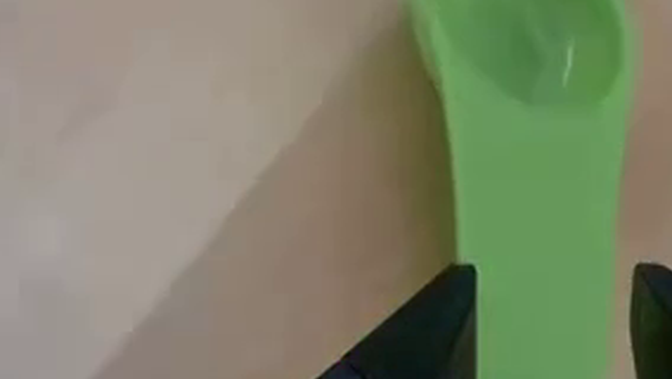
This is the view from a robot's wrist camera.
Prompt: Between point column 143, row 328 and point column 545, row 34, which is nearer the lens?
Response: point column 143, row 328

Prompt: camera to point column 311, row 204 distance pls
Measure in mm. No need to be exact.
Response: 154

Prompt: what's the real distance point column 185, row 13 to point column 666, row 354
Measure in mm. No need to be exact.
Response: 117

Prompt: Can you tell how far point column 185, row 13 is from the camera, in mm? No need to be exact.
Response: 162

Prompt: Could you work out the distance between point column 280, row 145 and point column 143, row 328, in mm? No need to be exact.
Response: 43

Prompt: Looking at this photo, would you say point column 93, row 190 is nearer to the camera than point column 666, row 354?
Response: no

Prompt: How far is point column 280, row 145 from me, looking through this camera, in mm? No need to be exact.
Response: 157

